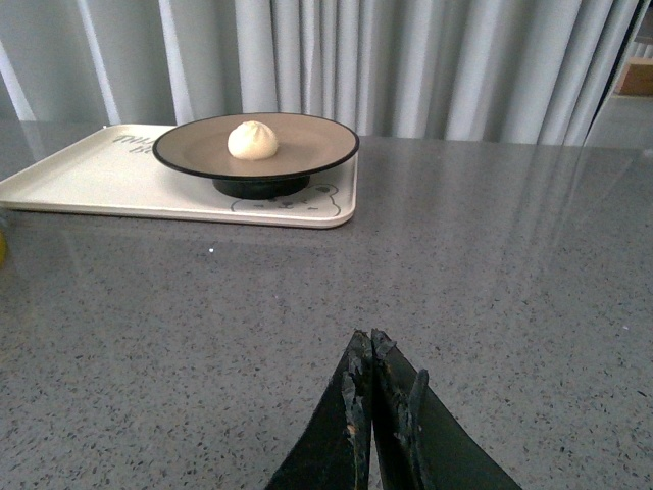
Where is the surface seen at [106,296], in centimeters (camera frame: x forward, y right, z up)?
(30.4, -16.6, -3.5)

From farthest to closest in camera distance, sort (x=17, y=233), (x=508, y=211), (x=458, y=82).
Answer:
(x=458, y=82), (x=508, y=211), (x=17, y=233)

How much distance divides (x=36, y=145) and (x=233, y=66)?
1.034 ft

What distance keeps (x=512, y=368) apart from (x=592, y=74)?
0.542 meters

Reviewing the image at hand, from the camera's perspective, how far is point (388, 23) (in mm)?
585

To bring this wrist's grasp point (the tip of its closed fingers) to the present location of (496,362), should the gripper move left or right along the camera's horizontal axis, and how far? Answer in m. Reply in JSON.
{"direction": "right", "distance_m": 0.099}

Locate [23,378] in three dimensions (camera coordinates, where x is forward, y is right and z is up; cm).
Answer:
(23.8, -17.9, -7.6)

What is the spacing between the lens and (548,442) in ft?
0.687

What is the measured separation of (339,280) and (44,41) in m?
0.663

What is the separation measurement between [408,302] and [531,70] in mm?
497

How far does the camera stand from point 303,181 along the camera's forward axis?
1.549 ft

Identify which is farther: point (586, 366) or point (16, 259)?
point (16, 259)

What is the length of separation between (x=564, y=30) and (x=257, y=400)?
622 millimetres

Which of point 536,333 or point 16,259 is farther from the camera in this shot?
point 16,259

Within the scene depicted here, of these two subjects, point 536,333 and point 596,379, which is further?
point 536,333

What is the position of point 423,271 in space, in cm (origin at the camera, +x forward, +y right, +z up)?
(34.2, 8.2, -1.8)

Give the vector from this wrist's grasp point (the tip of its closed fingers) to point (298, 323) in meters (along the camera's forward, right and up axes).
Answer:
(0.183, -0.028, -0.028)

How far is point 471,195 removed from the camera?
0.479 m

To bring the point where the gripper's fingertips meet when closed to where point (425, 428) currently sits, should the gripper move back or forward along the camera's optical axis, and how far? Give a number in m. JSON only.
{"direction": "back", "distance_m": 0.034}

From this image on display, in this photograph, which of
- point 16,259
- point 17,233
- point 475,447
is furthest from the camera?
point 17,233

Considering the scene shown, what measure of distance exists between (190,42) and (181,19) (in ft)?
0.103

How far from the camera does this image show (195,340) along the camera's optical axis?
26.7 cm

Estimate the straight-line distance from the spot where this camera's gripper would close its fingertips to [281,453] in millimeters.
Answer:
131

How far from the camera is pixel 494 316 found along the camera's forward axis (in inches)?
11.55

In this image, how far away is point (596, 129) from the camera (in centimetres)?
64.2

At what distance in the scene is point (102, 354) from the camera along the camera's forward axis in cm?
25.4

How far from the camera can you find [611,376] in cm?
24.8
